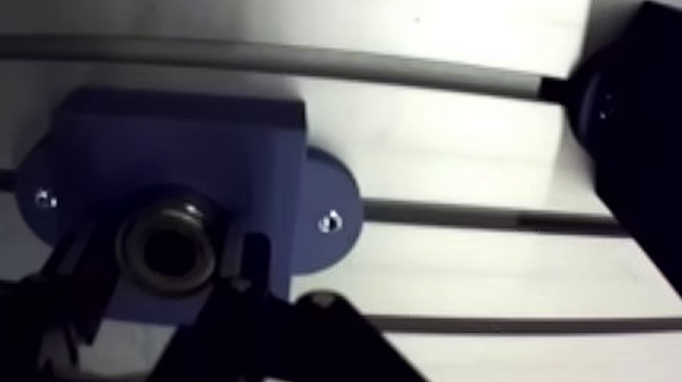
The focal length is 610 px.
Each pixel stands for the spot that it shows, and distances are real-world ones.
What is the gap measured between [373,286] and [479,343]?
5.7 cm

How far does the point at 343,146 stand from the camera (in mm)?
199

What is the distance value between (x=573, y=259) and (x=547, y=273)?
12mm

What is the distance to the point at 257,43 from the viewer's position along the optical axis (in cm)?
18.1

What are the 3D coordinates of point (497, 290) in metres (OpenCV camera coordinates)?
(0.062, 0.039, 0.231)

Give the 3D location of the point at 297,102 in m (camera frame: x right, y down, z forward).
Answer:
(-0.013, -0.028, 0.188)

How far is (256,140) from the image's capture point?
16.9 cm

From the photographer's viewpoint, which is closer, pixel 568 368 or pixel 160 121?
pixel 160 121

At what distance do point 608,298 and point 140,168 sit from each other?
0.635 ft

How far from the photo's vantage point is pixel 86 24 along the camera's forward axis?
0.563 ft

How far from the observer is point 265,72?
0.19m

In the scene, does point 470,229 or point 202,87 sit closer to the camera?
point 202,87

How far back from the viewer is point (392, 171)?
0.20 metres

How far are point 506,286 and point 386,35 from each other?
0.360 ft

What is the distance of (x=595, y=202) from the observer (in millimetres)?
217

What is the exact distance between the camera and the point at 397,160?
20.2 cm

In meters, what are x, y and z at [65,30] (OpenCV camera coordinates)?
(-0.085, -0.050, 0.172)

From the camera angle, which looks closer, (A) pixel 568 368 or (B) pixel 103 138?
(B) pixel 103 138

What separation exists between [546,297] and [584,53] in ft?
0.33

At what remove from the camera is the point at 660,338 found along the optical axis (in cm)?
25.5

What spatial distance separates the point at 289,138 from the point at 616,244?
14.3 centimetres

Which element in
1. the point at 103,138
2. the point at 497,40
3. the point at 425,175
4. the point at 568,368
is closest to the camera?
the point at 103,138

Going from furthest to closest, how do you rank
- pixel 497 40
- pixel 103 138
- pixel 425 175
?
1. pixel 425 175
2. pixel 497 40
3. pixel 103 138
